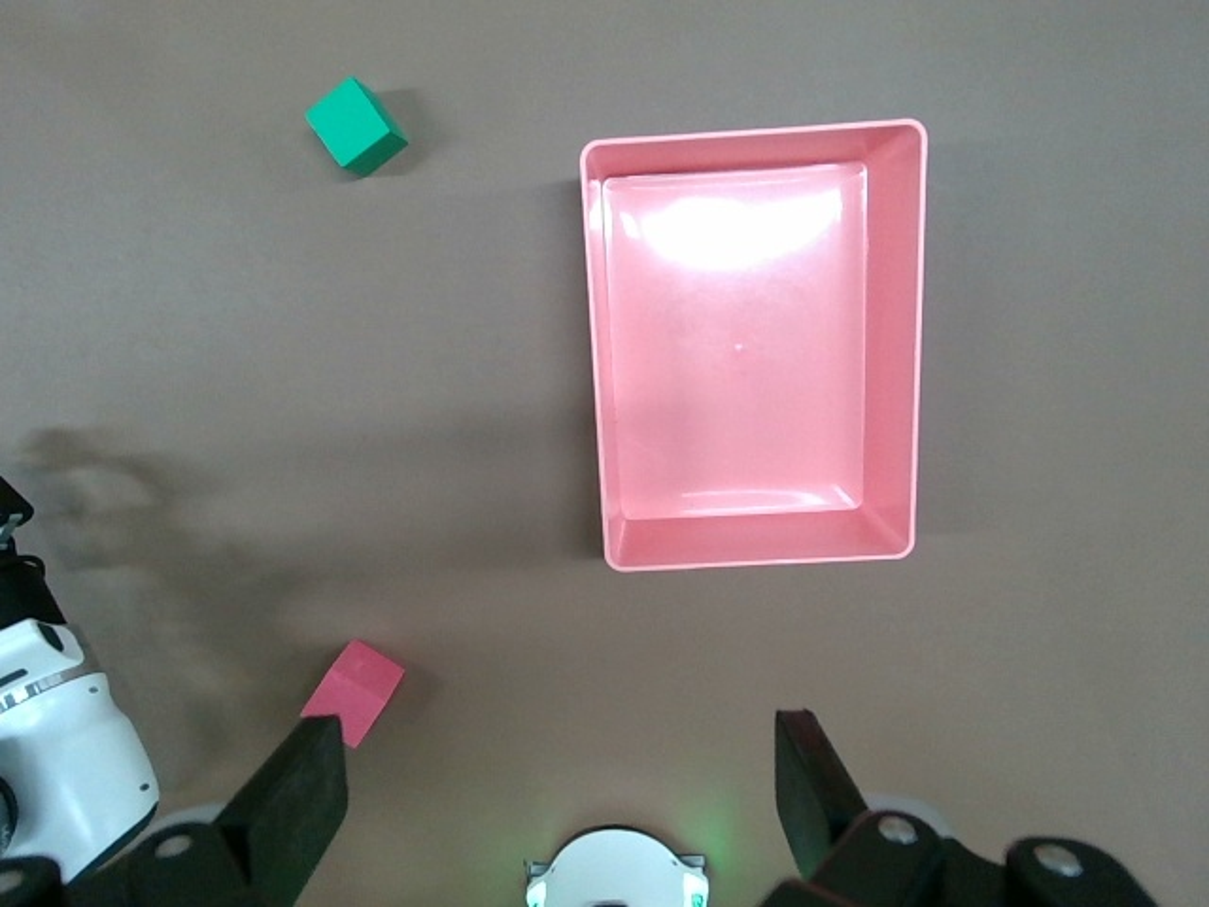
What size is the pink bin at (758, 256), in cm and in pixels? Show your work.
Physical size ≈ 32.4 cm
Opposite edges: (752, 130), (774, 562)
Size in the image = sqrt((774 - 752)^2 + (562 - 130)^2) = 433 px
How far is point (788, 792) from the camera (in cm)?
13.8
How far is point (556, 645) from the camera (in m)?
0.704
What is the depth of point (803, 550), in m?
0.587
